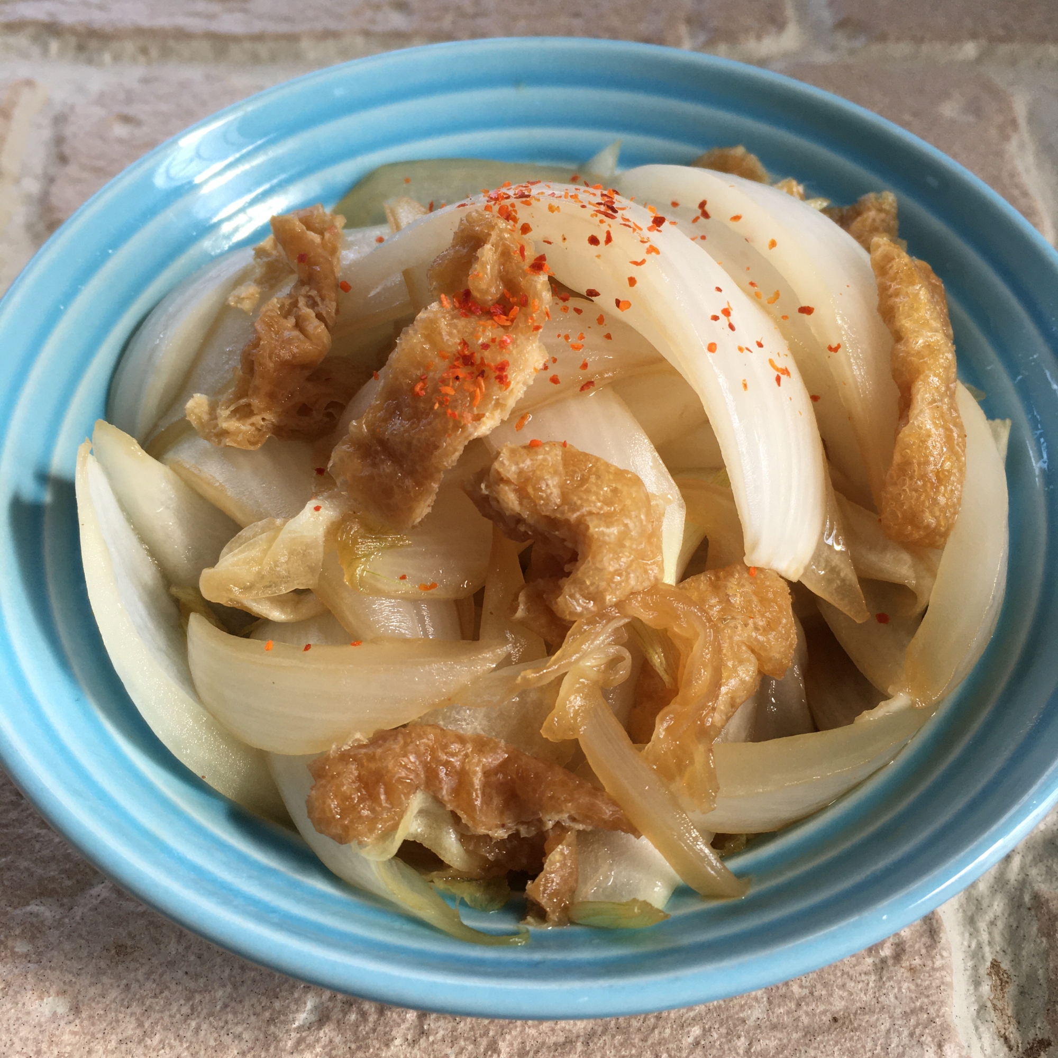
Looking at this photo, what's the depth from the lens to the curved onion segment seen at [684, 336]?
It's about 204 mm away.
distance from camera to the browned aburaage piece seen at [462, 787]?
It's about 197 mm away.
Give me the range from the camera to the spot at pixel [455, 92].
Around 271 mm.
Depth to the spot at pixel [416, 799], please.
About 197 mm.
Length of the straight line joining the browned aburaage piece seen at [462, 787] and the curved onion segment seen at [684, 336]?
Close to 72 mm.
